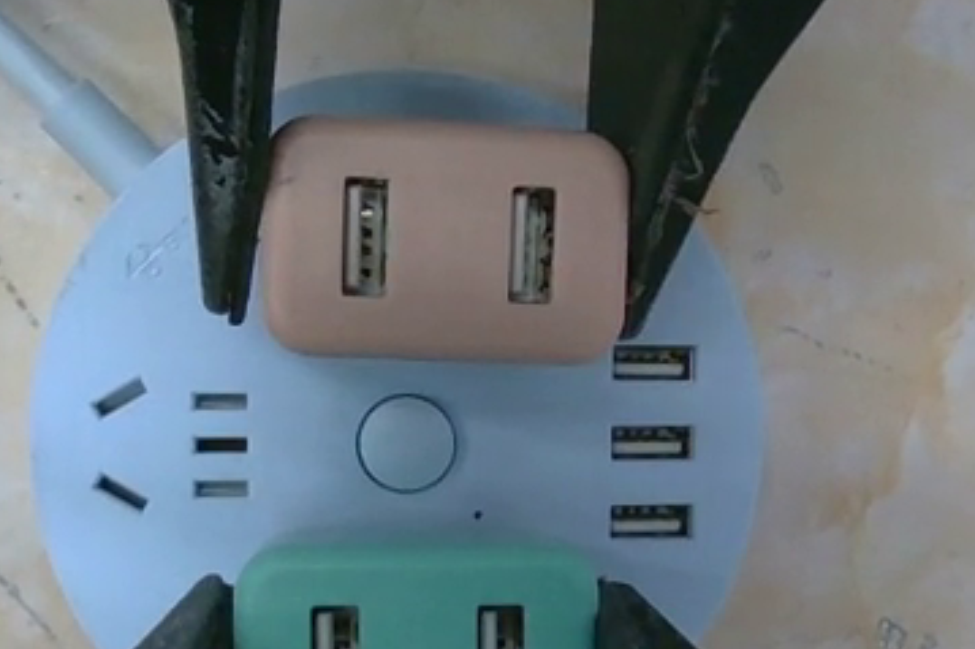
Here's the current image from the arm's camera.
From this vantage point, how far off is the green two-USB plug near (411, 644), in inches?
It's roughly 5.0 inches from the lens.

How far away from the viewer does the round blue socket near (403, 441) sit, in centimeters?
Estimated at 17.1 centimeters.

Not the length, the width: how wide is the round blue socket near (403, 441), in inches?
Close to 0.6 inches.

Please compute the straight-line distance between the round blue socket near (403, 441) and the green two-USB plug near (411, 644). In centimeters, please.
It comes to 4.9 centimeters.

